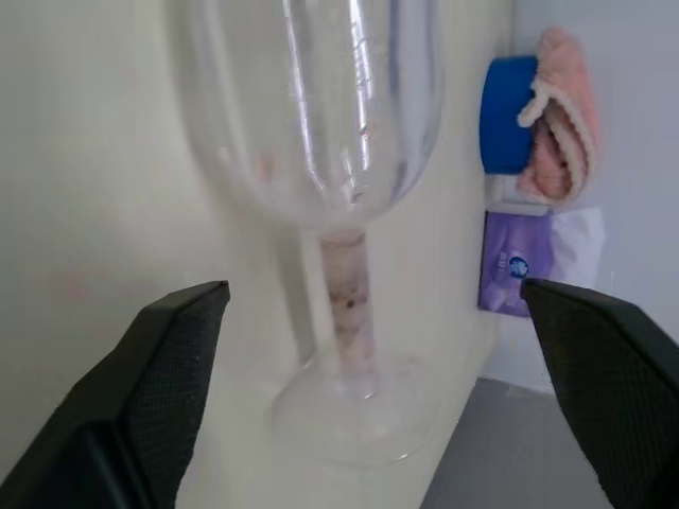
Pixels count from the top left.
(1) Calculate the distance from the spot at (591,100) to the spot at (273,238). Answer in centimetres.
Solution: 37.4
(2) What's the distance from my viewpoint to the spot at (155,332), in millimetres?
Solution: 68
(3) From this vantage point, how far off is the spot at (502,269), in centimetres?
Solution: 47.1
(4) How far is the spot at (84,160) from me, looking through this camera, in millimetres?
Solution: 95
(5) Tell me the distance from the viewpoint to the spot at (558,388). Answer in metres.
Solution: 0.086
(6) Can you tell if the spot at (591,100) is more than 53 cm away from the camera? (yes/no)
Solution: no
